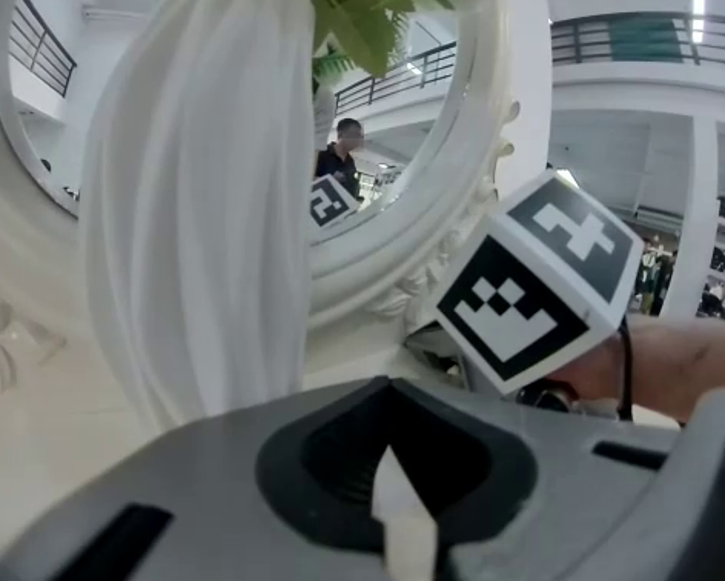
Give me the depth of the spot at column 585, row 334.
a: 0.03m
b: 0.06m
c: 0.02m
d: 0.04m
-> b
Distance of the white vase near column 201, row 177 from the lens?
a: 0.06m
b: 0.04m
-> b
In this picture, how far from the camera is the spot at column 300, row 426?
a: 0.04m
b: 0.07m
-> b
